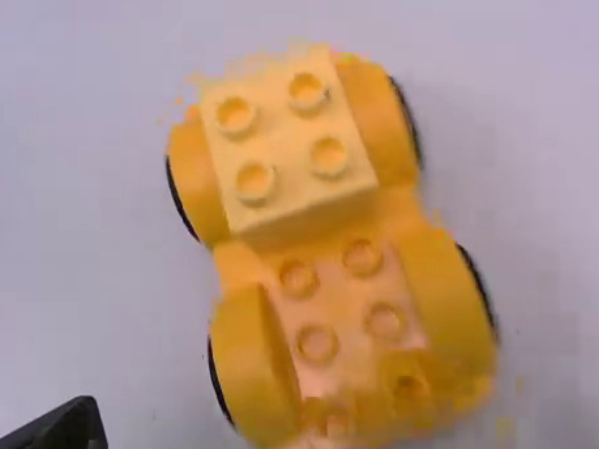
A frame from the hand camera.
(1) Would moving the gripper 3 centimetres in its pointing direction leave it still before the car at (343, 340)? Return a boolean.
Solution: False
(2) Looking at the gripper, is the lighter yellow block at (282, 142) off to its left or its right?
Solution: left
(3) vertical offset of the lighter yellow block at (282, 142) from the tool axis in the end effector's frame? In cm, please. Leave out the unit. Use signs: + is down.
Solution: -4
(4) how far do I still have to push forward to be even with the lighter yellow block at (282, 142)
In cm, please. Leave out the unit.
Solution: 3
